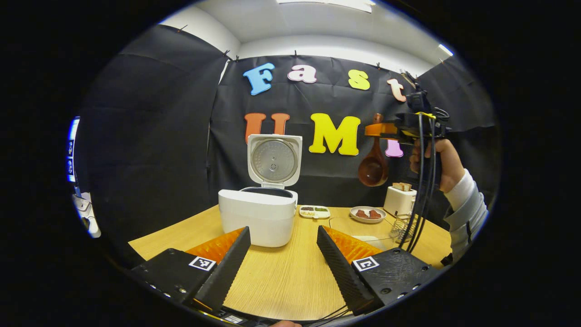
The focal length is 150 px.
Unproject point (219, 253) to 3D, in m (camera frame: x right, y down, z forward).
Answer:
(-0.055, 0.077, 0.083)

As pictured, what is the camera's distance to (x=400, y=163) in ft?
2.725

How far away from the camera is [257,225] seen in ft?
1.180

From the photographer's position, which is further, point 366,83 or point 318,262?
point 366,83

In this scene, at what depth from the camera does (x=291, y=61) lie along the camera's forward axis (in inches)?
36.09

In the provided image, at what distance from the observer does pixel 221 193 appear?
0.380 metres

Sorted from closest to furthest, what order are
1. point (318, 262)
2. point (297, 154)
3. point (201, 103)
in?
point (318, 262) < point (297, 154) < point (201, 103)

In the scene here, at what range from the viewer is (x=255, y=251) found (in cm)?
35.2

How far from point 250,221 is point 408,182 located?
1069 millimetres

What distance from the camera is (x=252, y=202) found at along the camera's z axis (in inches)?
14.00

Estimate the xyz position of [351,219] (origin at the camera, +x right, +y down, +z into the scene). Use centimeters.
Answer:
(29.6, 29.7, 61.7)

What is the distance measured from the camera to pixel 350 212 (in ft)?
2.134

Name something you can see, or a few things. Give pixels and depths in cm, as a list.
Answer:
- table (290, 272): 26.5 cm

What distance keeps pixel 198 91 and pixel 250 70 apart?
0.485 meters

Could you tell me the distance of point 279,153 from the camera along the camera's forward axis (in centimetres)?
61.1

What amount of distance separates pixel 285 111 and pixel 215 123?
0.536 m

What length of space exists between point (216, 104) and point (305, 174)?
3.003 feet
